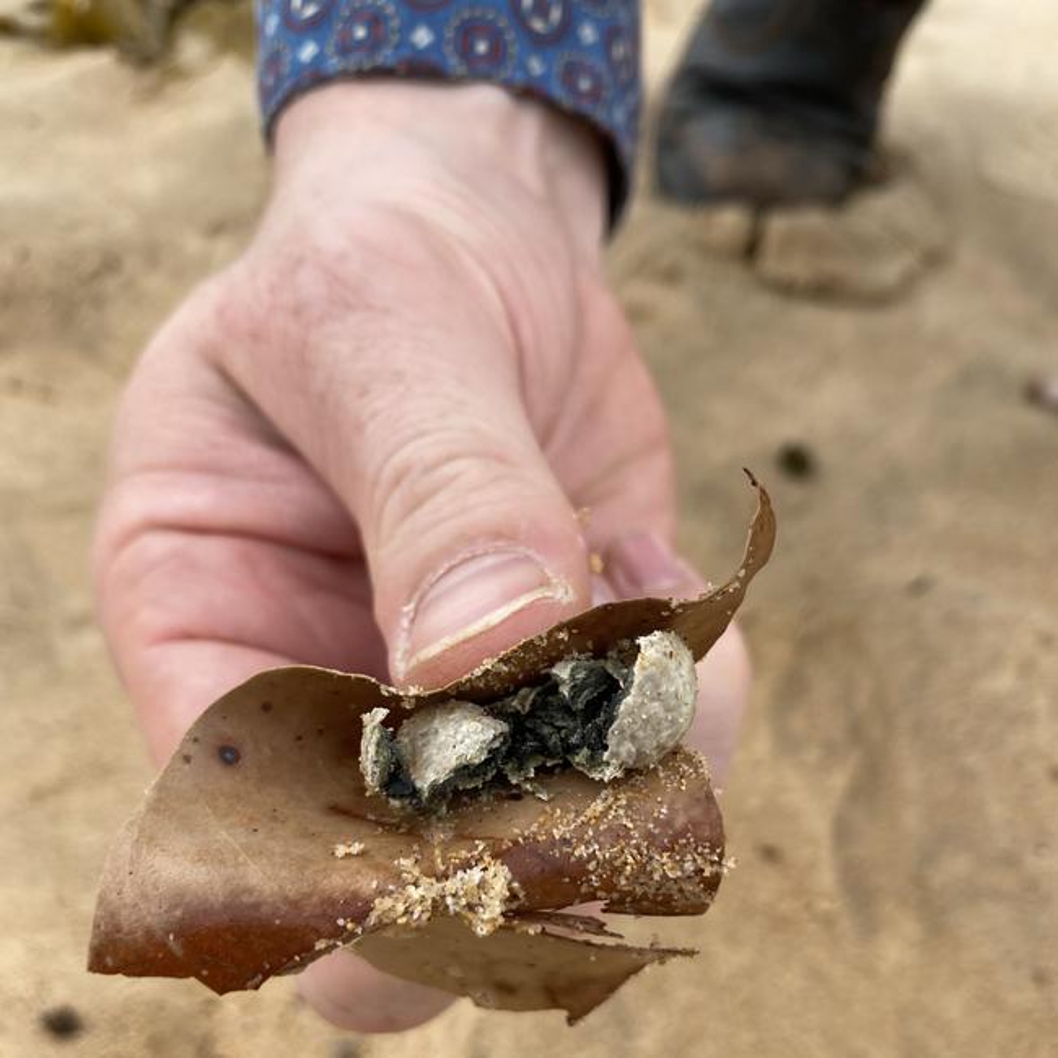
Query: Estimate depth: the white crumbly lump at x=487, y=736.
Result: Roughly 18.3 cm
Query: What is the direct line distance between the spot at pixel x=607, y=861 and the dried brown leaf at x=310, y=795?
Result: Roughly 3.3 cm
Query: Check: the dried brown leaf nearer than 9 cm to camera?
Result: Nope
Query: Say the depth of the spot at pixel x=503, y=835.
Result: Roughly 18.1 cm
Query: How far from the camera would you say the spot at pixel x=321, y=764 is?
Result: Roughly 18.7 cm
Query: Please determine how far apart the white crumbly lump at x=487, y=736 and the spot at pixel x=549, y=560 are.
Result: Roughly 3.0 cm
